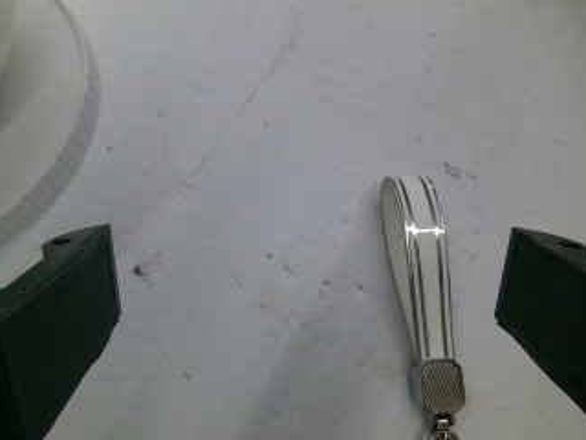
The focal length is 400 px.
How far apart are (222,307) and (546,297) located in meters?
0.105

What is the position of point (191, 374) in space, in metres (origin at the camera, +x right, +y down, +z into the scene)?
(-0.037, 0.056, 0.142)

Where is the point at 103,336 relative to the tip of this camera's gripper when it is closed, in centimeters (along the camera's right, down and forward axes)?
(-4.3, 1.7, -3.2)

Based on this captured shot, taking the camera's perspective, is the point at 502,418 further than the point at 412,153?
No

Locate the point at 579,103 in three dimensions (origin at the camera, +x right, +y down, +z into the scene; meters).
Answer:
(0.150, -0.061, 0.218)

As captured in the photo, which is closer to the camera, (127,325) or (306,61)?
(127,325)

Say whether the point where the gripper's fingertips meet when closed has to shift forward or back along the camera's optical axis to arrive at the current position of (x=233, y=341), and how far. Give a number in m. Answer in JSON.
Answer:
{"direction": "forward", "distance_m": 0.034}

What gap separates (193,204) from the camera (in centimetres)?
16.6

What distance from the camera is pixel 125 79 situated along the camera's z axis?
0.183 meters

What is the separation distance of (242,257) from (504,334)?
110 millimetres

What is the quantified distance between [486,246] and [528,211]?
0.030 meters

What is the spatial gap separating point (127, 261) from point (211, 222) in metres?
0.037

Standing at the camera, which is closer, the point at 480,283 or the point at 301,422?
the point at 301,422

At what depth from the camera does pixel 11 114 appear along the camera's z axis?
15.4cm

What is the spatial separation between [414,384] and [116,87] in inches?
7.07

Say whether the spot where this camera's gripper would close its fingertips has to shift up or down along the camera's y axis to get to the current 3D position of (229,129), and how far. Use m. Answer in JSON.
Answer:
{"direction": "up", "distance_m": 0.049}

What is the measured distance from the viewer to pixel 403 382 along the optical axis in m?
0.152

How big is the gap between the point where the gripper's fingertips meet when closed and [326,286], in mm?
53

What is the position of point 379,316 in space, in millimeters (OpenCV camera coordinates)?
(34, 38, 160)

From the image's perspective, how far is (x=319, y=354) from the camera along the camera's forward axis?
151mm

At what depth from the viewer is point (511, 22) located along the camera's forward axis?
0.233 m

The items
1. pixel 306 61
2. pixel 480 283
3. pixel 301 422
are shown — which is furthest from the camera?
pixel 306 61

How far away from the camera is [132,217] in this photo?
0.524 feet

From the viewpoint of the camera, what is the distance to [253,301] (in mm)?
155

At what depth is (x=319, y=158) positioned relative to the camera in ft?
0.600

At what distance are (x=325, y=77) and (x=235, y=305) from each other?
4.74 inches

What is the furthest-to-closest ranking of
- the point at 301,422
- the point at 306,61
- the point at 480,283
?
the point at 306,61 > the point at 480,283 > the point at 301,422
